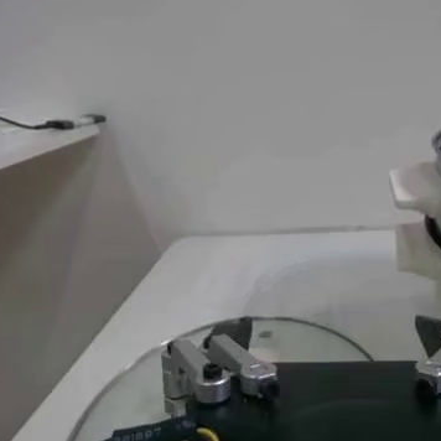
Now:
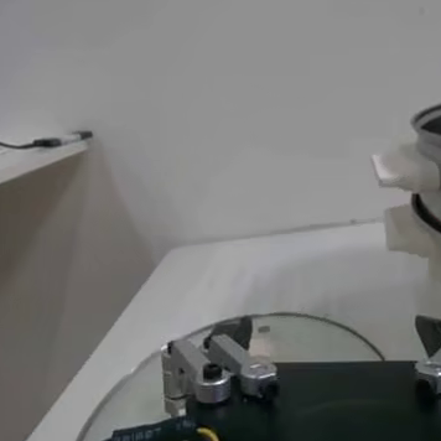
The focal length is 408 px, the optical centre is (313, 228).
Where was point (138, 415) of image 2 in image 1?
[135, 411]
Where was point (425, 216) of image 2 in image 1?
[439, 239]
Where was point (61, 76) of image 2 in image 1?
[78, 58]
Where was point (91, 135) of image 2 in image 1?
[104, 120]
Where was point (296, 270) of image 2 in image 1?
[300, 274]
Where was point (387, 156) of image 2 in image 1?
[405, 175]
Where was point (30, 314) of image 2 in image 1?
[31, 292]
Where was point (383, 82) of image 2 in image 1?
[402, 90]
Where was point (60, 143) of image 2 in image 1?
[72, 125]
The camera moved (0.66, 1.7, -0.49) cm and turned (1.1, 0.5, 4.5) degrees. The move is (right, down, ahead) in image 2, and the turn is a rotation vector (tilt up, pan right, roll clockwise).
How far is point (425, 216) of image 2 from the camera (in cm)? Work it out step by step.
Match in image 1: (439, 239)
Lens distortion: small
With the camera's turn undone = (439, 239) rotated by (-1.1, -0.5, -4.5) degrees = (436, 237)
Shift in y = 237 - 216 = 21 px
Pixels from centre = 237 - 228 = 9 px
Depth = (focal length * move down - pixels from centre * move ahead) / shift = (408 * 1.7 - 9 * (-0.49)) / 21 = (693.6 - (-4.41)) / 21 = 698.01 / 21 = 33.2 cm
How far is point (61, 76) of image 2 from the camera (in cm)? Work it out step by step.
Match in image 1: (78, 58)
Lens distortion: small
With the camera's turn undone = (78, 58) rotated by (-1.1, -0.5, -4.5) degrees = (63, 85)
Shift in y = 85 - 76 = 9 px, too small to triangulate
Estimated depth: about 62.5 cm
